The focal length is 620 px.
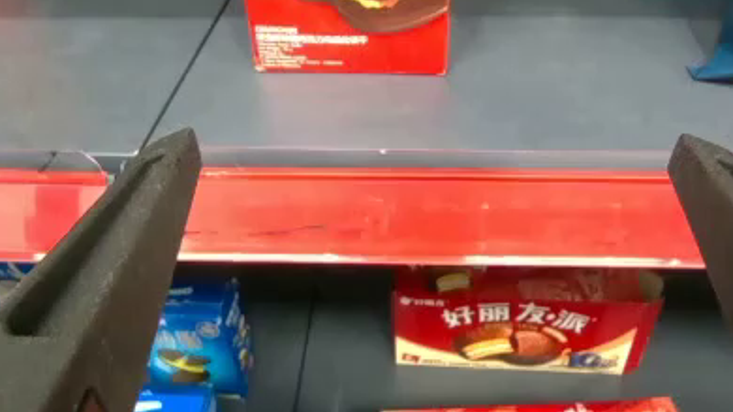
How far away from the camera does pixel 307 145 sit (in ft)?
0.85

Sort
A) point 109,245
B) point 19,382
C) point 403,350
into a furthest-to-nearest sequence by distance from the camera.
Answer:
point 403,350 → point 109,245 → point 19,382

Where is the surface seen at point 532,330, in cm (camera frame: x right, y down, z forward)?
(16.5, 12.2, 61.4)

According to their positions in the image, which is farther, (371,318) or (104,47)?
(371,318)

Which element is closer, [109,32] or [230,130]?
[230,130]

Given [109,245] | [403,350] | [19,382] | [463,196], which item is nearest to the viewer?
[19,382]

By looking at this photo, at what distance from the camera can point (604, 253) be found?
0.851 ft

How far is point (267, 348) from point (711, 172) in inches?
23.74

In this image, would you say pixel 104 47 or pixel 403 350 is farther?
pixel 403 350

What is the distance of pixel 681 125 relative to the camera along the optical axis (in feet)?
0.89

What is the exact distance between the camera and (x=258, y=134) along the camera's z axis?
10.55 inches

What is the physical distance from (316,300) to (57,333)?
631 millimetres

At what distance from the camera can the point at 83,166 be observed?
0.865ft

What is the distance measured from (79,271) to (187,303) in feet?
1.58

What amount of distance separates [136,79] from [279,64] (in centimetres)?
7.2

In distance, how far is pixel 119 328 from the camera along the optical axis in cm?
8.9

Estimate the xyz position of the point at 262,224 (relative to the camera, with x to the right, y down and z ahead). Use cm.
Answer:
(-4.3, 0.7, 26.4)

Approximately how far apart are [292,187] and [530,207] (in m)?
0.10

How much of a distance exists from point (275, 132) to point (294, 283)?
0.47 metres

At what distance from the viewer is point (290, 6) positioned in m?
0.28

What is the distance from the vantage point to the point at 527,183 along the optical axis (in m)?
0.25

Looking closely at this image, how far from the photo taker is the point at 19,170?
0.27m

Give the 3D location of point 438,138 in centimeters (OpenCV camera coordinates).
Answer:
(3.1, -2.9, 26.4)
